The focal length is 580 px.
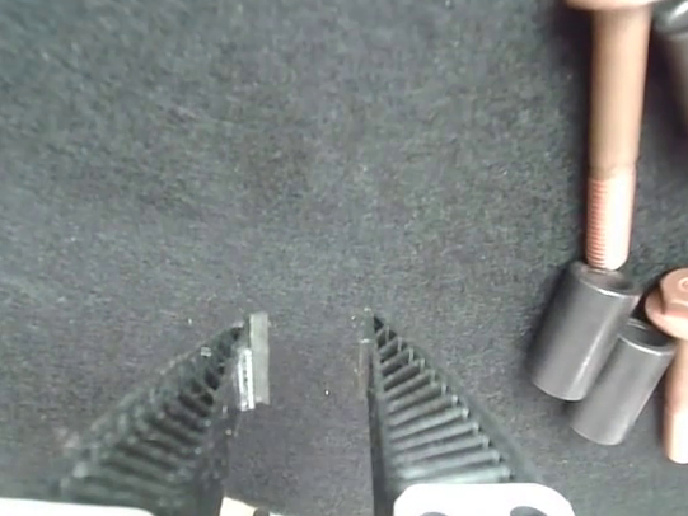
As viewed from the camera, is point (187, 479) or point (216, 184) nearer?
point (187, 479)

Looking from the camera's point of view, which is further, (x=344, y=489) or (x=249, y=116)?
(x=344, y=489)

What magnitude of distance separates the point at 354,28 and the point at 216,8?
2.6 centimetres

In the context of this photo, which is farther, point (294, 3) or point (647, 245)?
point (647, 245)

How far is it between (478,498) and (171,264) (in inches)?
3.45

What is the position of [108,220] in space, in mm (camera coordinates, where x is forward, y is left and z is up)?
(130, 54, 9)

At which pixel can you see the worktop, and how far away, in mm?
(171, 150), 122 mm

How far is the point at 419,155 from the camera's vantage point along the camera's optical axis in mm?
126

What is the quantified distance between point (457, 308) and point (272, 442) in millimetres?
64

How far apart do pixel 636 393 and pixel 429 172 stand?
8.4 centimetres

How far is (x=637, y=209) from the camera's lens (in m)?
0.137

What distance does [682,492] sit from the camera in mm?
181

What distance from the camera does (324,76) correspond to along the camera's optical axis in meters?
0.116

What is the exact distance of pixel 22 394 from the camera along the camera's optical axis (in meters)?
0.152

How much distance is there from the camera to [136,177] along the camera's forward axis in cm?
12.5

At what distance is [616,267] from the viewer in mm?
141

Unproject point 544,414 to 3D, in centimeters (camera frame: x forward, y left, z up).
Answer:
(16.4, -5.5, -4.3)

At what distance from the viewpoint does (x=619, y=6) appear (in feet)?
0.363
